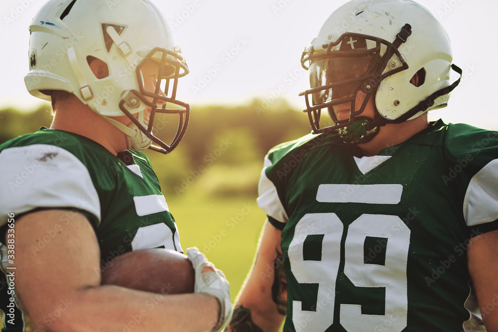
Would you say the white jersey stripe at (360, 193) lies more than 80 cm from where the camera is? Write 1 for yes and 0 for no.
1

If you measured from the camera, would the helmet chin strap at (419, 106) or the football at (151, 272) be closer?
the football

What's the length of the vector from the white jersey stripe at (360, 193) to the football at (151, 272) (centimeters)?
about 49.7 cm

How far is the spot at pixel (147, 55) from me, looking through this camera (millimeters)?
about 1374 mm

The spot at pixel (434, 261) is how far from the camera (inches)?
about 52.0 in

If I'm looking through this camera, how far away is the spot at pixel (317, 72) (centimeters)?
about 156.2 cm

